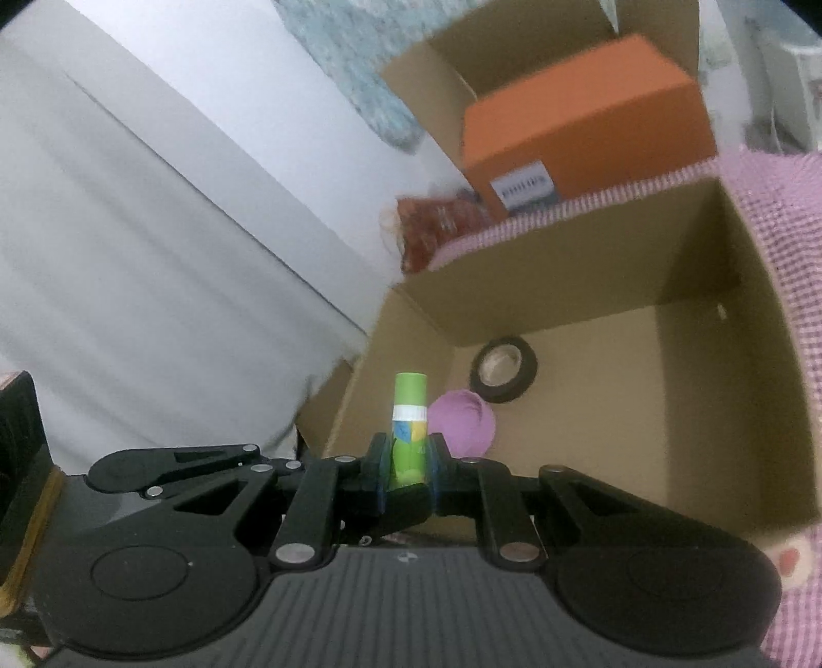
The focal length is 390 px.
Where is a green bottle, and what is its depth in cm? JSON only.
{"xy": [409, 418], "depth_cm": 14.8}
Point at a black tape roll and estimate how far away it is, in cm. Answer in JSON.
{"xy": [503, 369], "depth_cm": 34.8}
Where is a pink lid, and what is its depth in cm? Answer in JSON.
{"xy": [463, 418], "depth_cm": 34.3}
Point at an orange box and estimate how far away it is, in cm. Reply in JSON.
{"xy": [615, 114], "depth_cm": 40.7}
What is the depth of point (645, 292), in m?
0.270
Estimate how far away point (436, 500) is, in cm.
9.4
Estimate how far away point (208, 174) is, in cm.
91.6
